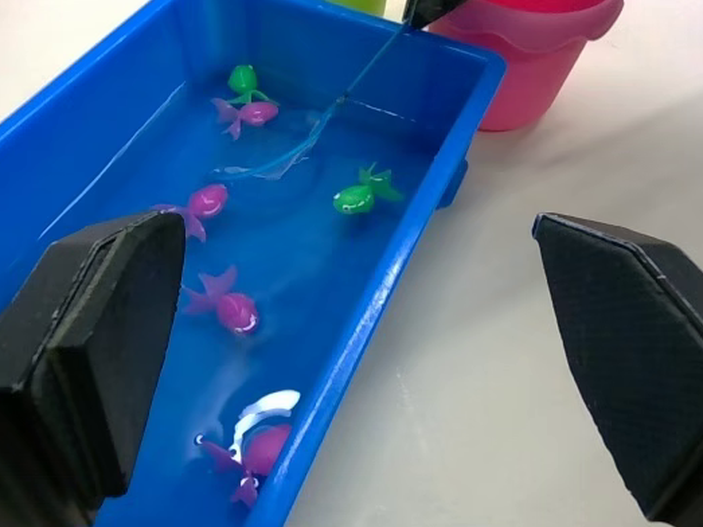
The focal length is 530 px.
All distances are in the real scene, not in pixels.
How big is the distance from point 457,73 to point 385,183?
70mm

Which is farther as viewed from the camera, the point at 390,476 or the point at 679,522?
the point at 390,476

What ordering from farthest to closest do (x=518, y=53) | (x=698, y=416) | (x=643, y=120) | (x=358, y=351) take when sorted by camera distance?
1. (x=643, y=120)
2. (x=518, y=53)
3. (x=358, y=351)
4. (x=698, y=416)

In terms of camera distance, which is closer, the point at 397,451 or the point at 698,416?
the point at 698,416

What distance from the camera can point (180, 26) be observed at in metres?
0.30

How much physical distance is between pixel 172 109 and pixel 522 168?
222 millimetres

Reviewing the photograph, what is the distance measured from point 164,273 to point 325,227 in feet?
0.70

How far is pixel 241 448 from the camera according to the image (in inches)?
8.81

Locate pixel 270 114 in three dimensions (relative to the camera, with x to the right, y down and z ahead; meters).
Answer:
(-0.051, -0.093, 0.328)

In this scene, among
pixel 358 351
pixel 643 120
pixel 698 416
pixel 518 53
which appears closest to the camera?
pixel 698 416

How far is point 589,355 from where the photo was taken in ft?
0.27

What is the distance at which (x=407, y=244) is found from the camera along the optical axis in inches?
8.35

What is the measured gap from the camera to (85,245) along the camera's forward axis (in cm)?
6.8

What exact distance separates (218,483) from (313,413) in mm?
74

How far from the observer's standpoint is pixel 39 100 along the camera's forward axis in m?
0.23

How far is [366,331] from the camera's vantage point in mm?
191

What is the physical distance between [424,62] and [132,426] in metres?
0.26

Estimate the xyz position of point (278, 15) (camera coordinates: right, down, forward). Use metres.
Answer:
(-0.042, -0.144, 0.302)

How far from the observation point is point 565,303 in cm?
9.1

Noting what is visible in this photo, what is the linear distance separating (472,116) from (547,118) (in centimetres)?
15.1

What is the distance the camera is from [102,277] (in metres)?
0.06

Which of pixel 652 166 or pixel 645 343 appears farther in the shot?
pixel 652 166

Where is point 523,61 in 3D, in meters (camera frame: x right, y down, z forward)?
(0.094, -0.111, 0.291)
